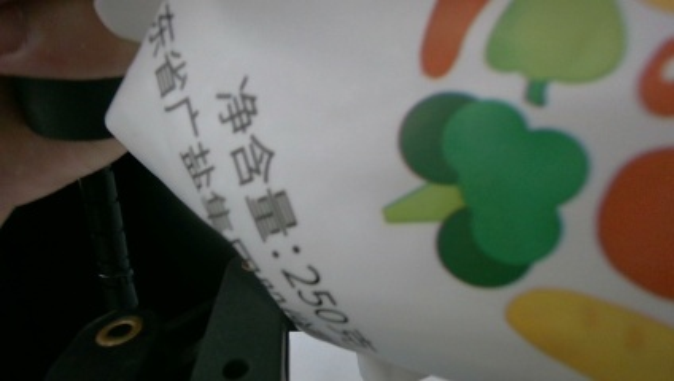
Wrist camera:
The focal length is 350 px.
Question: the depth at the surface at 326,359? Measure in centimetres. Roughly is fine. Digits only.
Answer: 26

